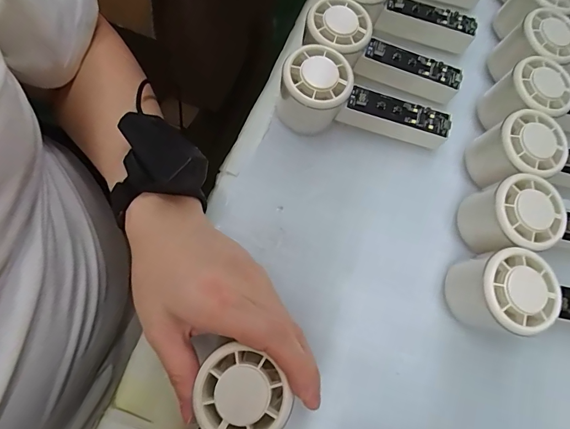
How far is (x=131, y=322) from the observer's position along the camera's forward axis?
0.424m

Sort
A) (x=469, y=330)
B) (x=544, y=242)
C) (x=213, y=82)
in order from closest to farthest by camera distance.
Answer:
(x=544, y=242)
(x=469, y=330)
(x=213, y=82)

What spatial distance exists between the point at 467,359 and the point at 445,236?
9.5cm

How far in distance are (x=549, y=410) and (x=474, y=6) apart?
0.372m

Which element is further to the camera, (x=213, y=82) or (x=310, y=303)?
(x=213, y=82)

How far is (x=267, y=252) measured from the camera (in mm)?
311

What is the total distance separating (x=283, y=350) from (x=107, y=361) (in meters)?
0.272

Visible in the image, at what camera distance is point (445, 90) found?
0.338 metres

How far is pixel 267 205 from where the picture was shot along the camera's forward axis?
321 millimetres

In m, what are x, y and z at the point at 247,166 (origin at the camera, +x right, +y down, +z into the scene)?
(-0.033, -0.042, 0.334)

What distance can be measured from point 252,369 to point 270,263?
9.8 cm

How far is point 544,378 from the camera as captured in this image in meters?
0.279

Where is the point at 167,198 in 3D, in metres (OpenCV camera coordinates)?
(-0.084, -0.012, 0.278)

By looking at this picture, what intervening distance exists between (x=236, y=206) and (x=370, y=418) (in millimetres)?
189

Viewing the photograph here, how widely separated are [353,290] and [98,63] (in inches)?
11.61

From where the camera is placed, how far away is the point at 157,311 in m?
0.241

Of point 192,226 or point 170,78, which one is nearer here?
point 192,226

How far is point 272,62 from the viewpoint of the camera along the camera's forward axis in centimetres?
45.5

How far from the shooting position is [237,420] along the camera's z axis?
0.721ft

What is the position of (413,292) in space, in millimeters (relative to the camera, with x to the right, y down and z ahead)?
(102, 62, 300)

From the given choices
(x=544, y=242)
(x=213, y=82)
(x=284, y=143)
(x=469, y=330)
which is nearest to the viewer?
(x=544, y=242)

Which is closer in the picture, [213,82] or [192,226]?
[192,226]

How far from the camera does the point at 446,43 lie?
14.29 inches
